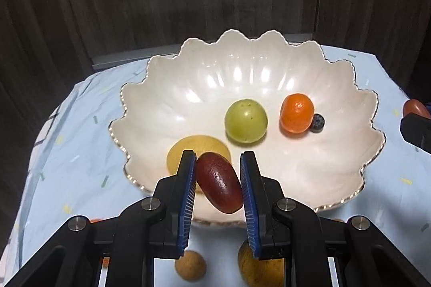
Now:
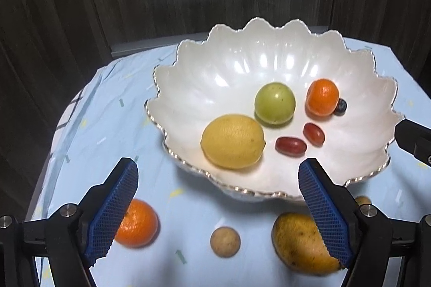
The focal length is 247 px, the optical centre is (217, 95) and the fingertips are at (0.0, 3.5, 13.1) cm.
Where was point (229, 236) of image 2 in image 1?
[192, 260]
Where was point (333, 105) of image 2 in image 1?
[308, 121]
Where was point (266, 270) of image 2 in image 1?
out of view
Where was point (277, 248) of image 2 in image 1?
[242, 274]
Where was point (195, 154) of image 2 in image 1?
[160, 175]
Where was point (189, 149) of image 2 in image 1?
[154, 170]
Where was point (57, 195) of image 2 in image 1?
[32, 213]
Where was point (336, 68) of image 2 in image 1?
[314, 80]
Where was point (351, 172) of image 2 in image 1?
[326, 195]
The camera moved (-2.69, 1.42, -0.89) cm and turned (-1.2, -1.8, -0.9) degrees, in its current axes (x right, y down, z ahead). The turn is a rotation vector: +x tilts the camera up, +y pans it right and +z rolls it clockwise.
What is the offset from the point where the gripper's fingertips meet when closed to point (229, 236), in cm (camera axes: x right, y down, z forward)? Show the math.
In image 1: (192, 260)
Lens distortion: too large to triangulate
Estimated depth ~ 17.9 cm
Right of the camera ~ 0.9 cm
Down from the camera ~ 11.6 cm
Offset = (right, down, depth) - fingertips = (0.9, 11.6, 17.9) - (0.0, 3.5, 13.1) = (0.9, 8.1, 4.8) cm
Is that point where the fingertips would close? no
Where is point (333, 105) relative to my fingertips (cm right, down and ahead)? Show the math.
In image 1: (308, 121)
Lens distortion: too large to triangulate
Estimated depth ~ 26.5 cm
Right of the camera ~ 13.5 cm
Down from the camera ~ 1.1 cm
Offset = (right, down, depth) - fingertips = (13.5, 1.1, 26.5) - (0.0, 3.5, 13.1) = (13.5, -2.4, 13.4) cm
Is that point where the fingertips would close? no
